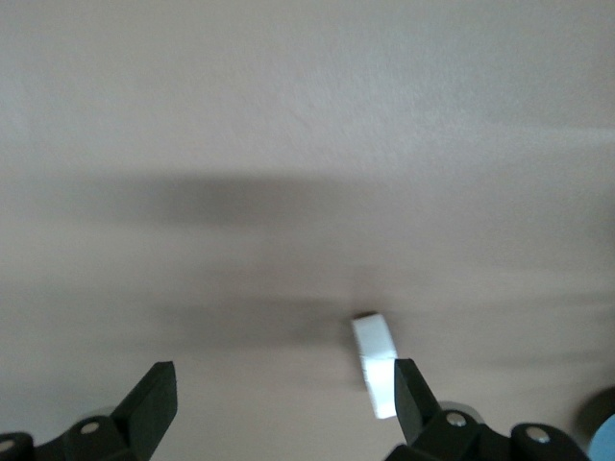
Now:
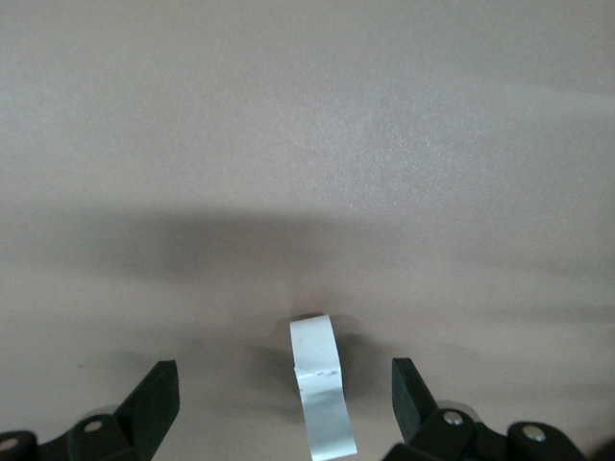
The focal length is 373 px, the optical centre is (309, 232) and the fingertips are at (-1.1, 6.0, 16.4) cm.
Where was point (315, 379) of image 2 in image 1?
[375, 363]
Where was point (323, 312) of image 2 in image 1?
[377, 311]
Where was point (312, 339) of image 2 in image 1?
[372, 335]
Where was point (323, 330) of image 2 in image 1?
[379, 326]
